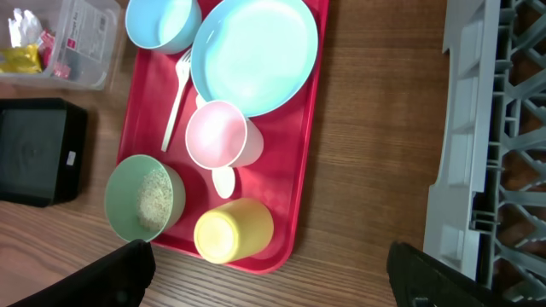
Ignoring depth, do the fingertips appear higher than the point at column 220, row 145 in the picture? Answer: No
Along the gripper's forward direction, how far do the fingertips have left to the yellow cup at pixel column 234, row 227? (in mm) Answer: 155mm
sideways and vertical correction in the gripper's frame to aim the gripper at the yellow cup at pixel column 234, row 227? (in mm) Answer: Left by 38mm, down by 116mm
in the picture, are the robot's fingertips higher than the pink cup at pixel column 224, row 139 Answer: No
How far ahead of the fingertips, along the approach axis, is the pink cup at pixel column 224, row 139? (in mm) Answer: 264mm
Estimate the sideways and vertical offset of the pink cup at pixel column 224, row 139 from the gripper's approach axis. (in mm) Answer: Left by 61mm, down by 63mm
